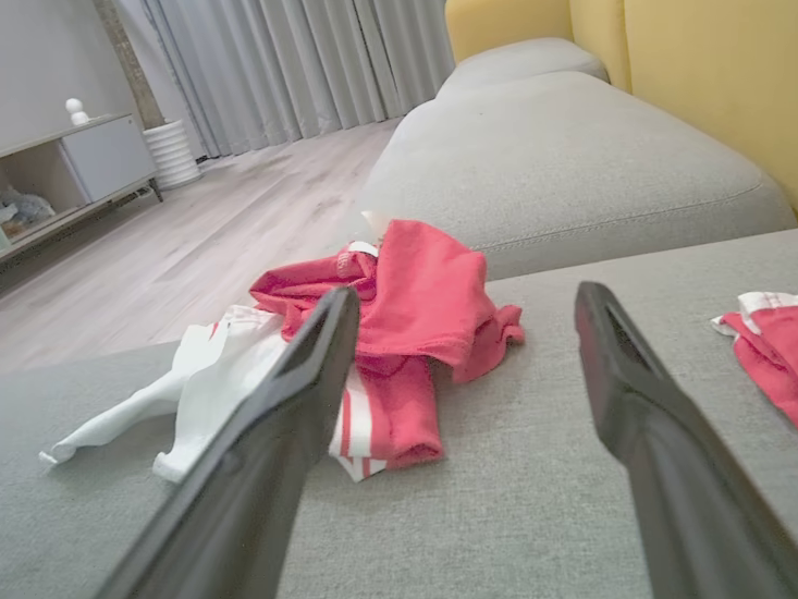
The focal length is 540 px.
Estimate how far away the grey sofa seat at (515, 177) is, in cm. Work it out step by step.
Physical span ≈ 49.6 cm
Edge pixels: (354, 205), (718, 142)
Span in pixels = √((718 − 354)² + (205 − 142)²) = 369 px
Depth = focal length × physical span ÷ span in pixels = 540 × 49.6 ÷ 369 = 72.6 cm
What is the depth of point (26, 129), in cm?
254.5
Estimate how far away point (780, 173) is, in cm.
63.5
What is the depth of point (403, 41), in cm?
348.5
